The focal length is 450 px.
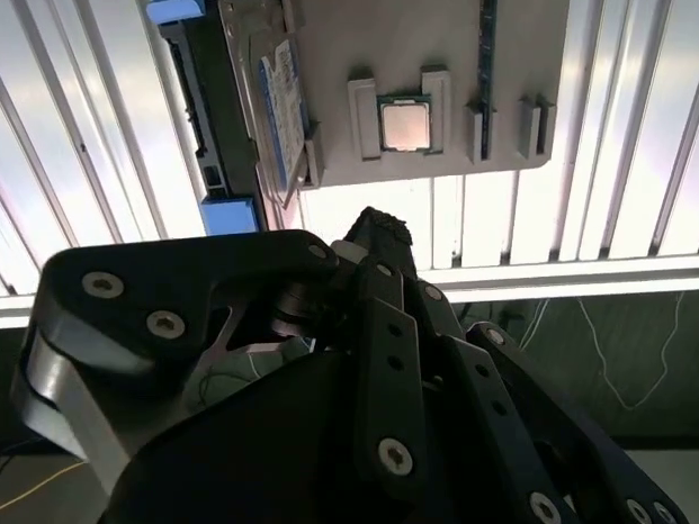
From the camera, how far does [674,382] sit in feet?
5.21

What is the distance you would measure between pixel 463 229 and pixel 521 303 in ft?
3.79

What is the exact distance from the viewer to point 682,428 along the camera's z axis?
1718 millimetres

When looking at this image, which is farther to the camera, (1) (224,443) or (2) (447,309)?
(2) (447,309)

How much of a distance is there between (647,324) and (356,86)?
155.3cm

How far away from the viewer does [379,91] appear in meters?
0.29

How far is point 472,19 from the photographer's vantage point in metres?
0.27

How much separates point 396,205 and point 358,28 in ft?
0.42

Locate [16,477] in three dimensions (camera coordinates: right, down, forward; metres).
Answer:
(-1.324, 0.857, 1.759)

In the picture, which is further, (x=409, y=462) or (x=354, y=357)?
(x=354, y=357)

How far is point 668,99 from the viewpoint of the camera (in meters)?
0.30

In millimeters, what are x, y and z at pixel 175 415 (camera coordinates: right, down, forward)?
(-28, 25, 71)

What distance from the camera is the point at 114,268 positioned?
0.252 ft

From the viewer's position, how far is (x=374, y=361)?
0.08 m

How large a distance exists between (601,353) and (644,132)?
143.5cm

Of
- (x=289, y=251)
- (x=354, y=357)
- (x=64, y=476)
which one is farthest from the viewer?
(x=64, y=476)

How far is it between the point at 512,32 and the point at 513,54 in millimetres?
13

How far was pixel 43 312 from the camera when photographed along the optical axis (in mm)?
69

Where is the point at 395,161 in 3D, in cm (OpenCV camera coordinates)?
(3.3, -7.2, 31.9)

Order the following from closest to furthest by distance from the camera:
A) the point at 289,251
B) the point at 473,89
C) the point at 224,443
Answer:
the point at 224,443 → the point at 289,251 → the point at 473,89

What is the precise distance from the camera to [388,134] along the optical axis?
0.996 feet

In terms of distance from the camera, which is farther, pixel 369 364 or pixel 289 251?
pixel 289 251

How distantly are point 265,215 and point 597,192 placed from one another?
0.27 meters
